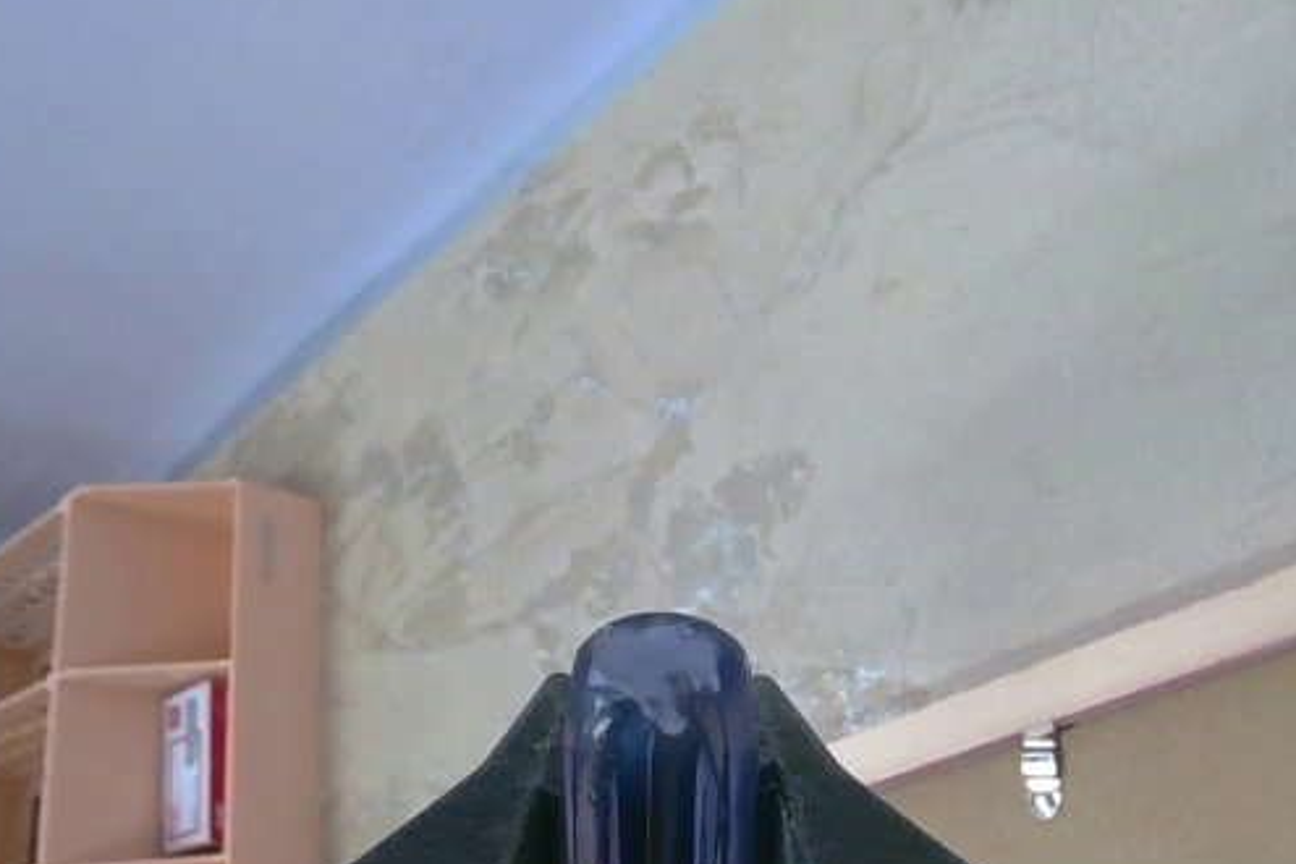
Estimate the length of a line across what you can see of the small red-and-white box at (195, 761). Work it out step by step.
Real size ≈ 7.1 cm
Edge pixels: (195, 684), (195, 852)
Size in the image = 852 - 684 = 168 px
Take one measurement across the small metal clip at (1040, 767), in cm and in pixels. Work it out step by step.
Real size ≈ 2.2 cm
Edge pixels: (1040, 726), (1040, 818)
Size in the image = 818 - 726 = 92 px
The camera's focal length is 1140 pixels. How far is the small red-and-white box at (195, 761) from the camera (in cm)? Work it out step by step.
Distance = focal length * real size / size in the image = 1140 * 7.1 / 168 = 48.2 cm
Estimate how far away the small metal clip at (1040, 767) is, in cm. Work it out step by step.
Distance = focal length * real size / size in the image = 1140 * 2.2 / 92 = 27.3 cm
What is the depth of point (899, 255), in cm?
33.5
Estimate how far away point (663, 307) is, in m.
0.40
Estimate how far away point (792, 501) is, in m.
0.35
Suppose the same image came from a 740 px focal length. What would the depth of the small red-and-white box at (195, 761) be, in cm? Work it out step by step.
Distance = focal length * real size / size in the image = 740 * 7.1 / 168 = 31.3 cm
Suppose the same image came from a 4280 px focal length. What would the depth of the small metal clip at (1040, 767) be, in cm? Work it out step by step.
Distance = focal length * real size / size in the image = 4280 * 2.2 / 92 = 102.3 cm
